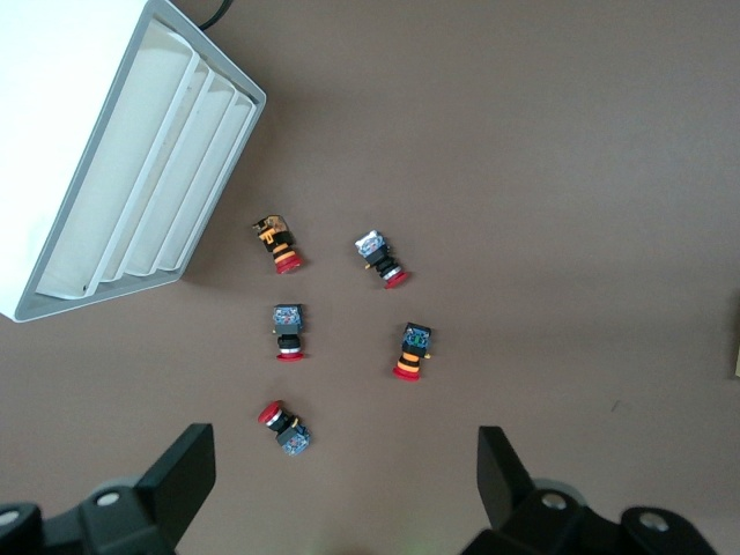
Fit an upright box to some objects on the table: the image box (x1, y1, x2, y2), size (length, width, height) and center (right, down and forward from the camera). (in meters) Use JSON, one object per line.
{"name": "small toy figure", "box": [355, 230, 408, 289], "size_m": [0.079, 0.039, 0.027], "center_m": [0.015, -0.023, 0.611]}
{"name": "small toy figure", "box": [253, 215, 303, 274], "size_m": [0.077, 0.036, 0.032], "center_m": [-0.122, -0.046, 0.614]}
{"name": "small toy figure", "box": [273, 304, 304, 362], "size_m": [0.080, 0.039, 0.027], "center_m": [-0.113, 0.076, 0.631]}
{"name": "small toy figure", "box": [258, 401, 311, 456], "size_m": [0.079, 0.039, 0.026], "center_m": [-0.123, 0.218, 0.650]}

